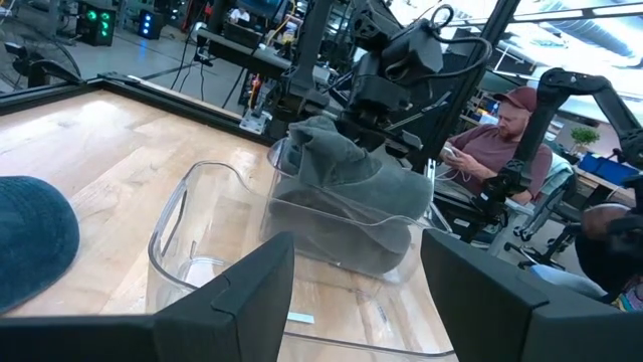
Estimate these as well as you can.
1. Is the cloth at x=340, y=182's width under 71 millimeters? Answer yes or no.
no
2. How far does the hat at x=38, y=222 lie from the point of view of this shot? (in millimeters) Number only.
261
